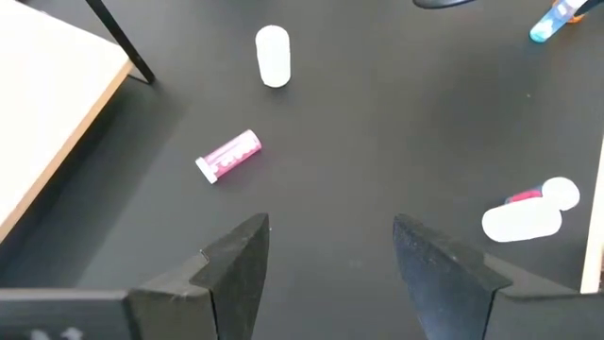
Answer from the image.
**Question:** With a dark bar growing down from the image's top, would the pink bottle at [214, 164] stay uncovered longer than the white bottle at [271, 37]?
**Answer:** yes

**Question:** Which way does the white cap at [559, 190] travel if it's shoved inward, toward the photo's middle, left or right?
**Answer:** left

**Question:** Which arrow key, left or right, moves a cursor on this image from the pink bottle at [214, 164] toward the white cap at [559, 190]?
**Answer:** right

